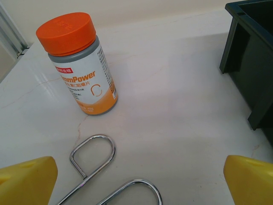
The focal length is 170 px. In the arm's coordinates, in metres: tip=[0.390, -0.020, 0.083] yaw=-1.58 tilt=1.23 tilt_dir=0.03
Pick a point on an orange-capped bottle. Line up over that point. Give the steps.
Orange-capped bottle: at (79, 63)
Spot straight below the gripper: (149, 200)
Gap right in the picture ~ -0.054 m
Gap up in the picture ~ 0.095 m
Picture right, in the arm's axes = (cos(yaw), sin(yaw)) = (cos(-1.58), sin(-1.58)) = (-0.009, -1.000)
Picture up, in the arm's axes = (-sin(yaw), cos(yaw)) = (1.000, -0.009)
Move = gap right * picture right + gap up * picture up = -0.054 * (-0.009, -1.000) + 0.095 * (1.000, -0.009) = (0.095, 0.053) m
New position = tip + move = (0.390, -0.020) + (0.095, 0.053) = (0.485, 0.033) m
Length of the move = sqrt(0.095**2 + 0.053**2) = 0.109 m
Lined up before moving (within 0.02 m)? 0.109 >= 0.02, so no
